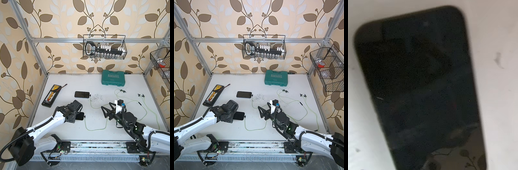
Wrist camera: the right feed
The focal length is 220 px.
(1) As seen in the photo, which lies farther from the camera: point column 390, row 37 or point column 491, row 75?
Solution: point column 491, row 75
(2) Tell me the distance between point column 390, row 37 and point column 456, row 81.
Solution: 5.4 cm
(3) Estimate how far from the lens point column 426, row 44 is.
Solution: 14.6 cm
(4) How far back from the lens is point column 390, row 153?
Solution: 16.6 cm
(5) is point column 370, row 114 closer than 20 cm to the camera
(yes/no)
Solution: yes
(6) What's the camera's distance to point column 456, row 81?
Solution: 16.0 cm
